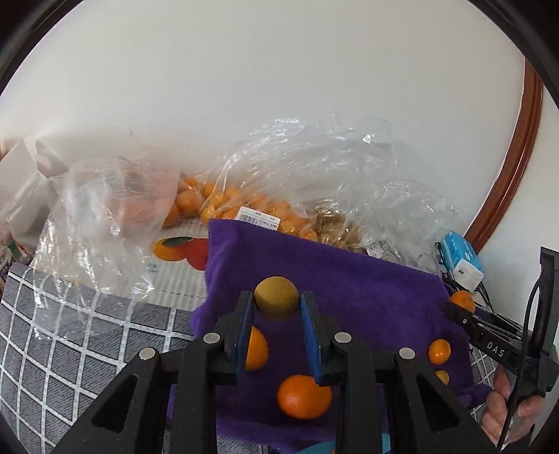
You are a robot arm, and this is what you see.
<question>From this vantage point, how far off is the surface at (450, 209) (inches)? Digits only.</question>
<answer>11.0</answer>
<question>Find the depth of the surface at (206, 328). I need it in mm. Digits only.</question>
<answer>150</answer>
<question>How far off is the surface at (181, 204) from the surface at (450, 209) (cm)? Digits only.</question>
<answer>43.3</answer>
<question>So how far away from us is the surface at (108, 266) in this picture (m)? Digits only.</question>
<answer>0.168</answer>
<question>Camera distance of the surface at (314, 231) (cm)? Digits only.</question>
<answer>30.5</answer>
